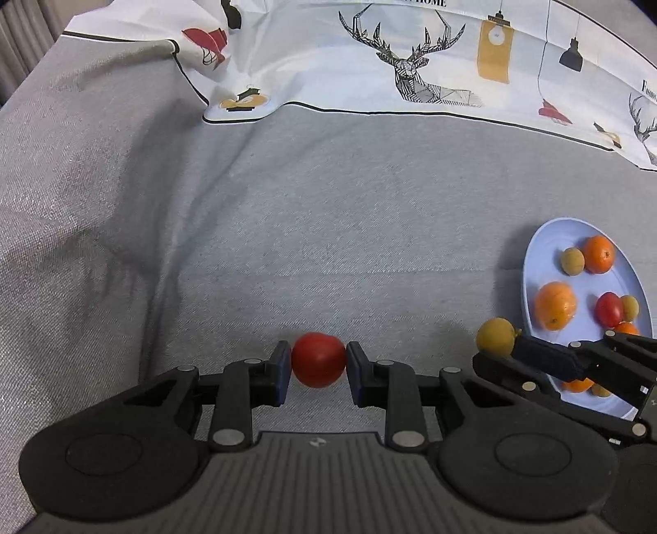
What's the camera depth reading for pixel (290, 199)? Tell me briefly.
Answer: It's about 0.260 m away.
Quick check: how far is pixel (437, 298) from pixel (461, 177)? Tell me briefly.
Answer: I get 0.139 m.
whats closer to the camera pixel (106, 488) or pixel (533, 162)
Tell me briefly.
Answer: Pixel (106, 488) sits closer.
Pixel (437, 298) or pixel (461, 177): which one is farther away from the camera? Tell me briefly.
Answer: I think pixel (461, 177).
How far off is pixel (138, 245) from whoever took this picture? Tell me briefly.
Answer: Close to 0.196 m.
